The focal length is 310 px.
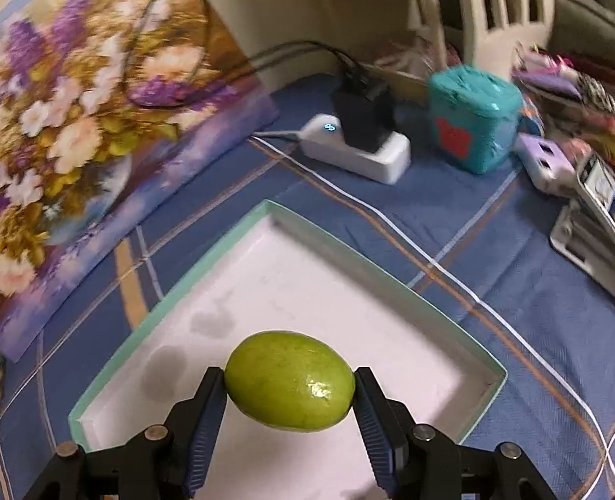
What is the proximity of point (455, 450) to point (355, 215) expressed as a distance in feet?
0.746

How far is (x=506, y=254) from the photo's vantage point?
0.710ft

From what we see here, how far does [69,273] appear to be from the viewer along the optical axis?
339mm

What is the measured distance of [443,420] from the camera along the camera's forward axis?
163 millimetres

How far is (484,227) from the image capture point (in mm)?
235

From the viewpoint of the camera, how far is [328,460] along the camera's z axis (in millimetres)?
167

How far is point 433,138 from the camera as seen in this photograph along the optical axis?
0.294 metres

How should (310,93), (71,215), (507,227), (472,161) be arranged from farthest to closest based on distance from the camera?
1. (310,93)
2. (71,215)
3. (472,161)
4. (507,227)

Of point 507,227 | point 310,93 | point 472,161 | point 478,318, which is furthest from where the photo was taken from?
point 310,93

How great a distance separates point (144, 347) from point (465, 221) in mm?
308

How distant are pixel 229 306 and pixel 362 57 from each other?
47.6cm

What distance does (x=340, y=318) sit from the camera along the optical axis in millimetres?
221

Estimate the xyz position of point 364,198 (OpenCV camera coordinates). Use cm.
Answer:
(5.5, -5.0, 28.8)

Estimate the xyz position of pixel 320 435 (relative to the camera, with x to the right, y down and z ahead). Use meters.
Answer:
(0.011, 0.122, 0.178)

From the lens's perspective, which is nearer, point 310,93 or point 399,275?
point 399,275

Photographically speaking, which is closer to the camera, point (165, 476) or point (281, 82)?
point (165, 476)

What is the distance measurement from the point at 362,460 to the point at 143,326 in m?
0.207

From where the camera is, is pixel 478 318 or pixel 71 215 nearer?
pixel 478 318

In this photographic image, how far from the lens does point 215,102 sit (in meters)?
0.360

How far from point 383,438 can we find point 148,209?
0.399m

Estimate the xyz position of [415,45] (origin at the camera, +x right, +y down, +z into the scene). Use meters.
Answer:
(0.182, -0.345, 0.405)

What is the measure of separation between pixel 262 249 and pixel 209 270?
5.2cm

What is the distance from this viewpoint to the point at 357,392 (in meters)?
0.102
